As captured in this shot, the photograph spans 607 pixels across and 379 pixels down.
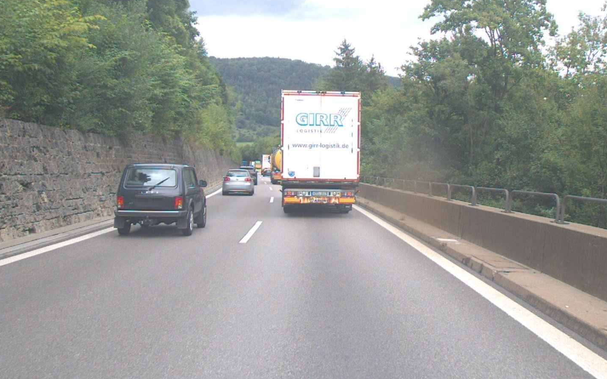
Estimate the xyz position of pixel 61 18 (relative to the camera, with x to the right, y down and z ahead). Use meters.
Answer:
(-6.39, -4.32, 18.40)

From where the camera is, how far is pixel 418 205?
20.8 meters

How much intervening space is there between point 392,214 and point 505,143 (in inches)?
384

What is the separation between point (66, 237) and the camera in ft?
51.7

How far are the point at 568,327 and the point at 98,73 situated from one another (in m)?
17.5

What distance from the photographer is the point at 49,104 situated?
689 inches

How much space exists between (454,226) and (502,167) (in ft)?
48.5

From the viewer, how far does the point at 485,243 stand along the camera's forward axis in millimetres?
13105

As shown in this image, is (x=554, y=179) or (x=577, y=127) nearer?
(x=577, y=127)

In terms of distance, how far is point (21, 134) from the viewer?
1575cm

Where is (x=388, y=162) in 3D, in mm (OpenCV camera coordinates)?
(7114, -2146, 56930)

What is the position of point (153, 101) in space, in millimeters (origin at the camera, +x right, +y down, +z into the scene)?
(-6461, -3656, 30056)

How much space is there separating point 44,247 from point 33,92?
475 centimetres

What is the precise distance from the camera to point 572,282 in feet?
29.0

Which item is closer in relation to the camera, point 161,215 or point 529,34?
point 161,215

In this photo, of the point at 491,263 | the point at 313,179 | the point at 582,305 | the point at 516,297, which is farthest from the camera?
the point at 313,179

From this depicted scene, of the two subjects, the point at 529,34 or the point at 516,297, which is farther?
the point at 529,34

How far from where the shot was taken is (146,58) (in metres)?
24.5

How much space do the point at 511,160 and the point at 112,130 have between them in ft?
52.7

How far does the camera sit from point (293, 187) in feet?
74.1

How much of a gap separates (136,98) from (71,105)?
4.20 m

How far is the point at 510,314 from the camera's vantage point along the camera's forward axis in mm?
7514

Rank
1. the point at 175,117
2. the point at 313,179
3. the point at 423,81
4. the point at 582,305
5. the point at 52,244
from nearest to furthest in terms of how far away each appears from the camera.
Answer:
the point at 582,305 < the point at 52,244 < the point at 313,179 < the point at 175,117 < the point at 423,81
